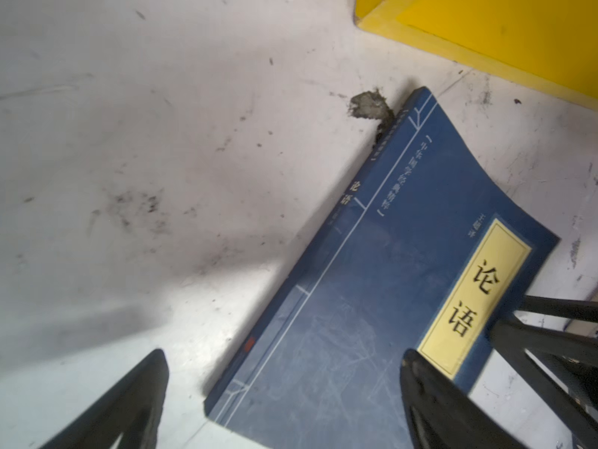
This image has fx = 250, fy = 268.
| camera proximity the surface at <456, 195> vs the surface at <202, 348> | surface at <202, 348> |
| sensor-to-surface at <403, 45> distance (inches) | 5.3 |
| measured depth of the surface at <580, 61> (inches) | 7.2 |
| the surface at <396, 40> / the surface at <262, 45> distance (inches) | 2.8 |
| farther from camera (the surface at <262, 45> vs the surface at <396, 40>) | surface at <396, 40> |
